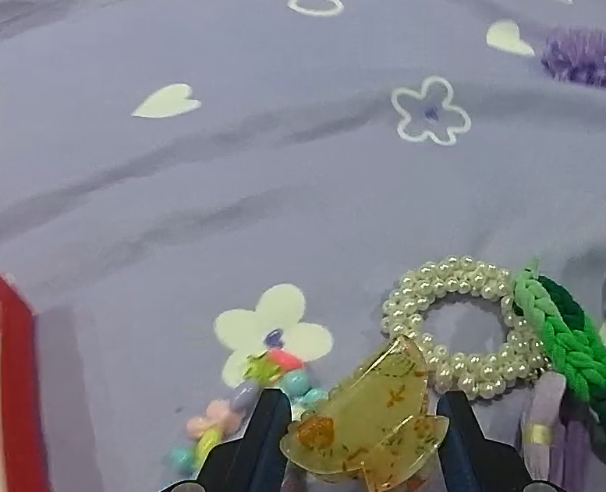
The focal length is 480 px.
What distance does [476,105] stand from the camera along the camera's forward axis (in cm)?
24.4

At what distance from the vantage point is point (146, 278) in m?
0.195

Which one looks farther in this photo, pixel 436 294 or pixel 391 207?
pixel 391 207

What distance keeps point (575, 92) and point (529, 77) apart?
3.1 cm

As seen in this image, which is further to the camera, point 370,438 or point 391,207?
point 391,207

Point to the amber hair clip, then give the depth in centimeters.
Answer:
(373, 431), 10.5 centimeters

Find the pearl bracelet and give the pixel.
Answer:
(462, 331)

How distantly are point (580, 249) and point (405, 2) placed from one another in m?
0.228

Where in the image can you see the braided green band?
[579,362]

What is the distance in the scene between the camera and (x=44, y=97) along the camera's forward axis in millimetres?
258

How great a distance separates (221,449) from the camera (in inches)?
3.70

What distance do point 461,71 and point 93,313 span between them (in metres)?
0.244

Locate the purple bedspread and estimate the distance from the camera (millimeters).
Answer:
(229, 82), 261 millimeters

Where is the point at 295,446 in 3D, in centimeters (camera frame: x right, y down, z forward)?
(-0.2, 4.6, 10.6)

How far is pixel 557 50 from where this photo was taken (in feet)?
0.901

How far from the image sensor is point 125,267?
0.199m

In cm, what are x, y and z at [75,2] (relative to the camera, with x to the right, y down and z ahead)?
(-17.4, -18.1, 29.7)

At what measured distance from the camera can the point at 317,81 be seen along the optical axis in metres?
0.260

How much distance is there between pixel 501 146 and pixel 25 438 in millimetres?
250

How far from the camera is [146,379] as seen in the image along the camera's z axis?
170 mm

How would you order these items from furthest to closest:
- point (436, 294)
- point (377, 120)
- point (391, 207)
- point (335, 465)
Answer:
point (377, 120) → point (391, 207) → point (436, 294) → point (335, 465)
